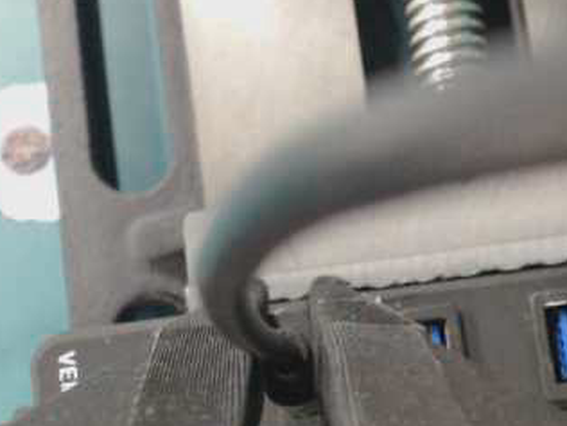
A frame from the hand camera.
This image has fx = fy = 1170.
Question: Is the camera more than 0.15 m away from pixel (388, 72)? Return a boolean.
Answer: true

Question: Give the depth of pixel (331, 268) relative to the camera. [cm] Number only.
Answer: 19.4

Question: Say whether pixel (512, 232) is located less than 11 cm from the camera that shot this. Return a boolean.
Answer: false

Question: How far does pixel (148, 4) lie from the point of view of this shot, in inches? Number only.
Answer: 10.1

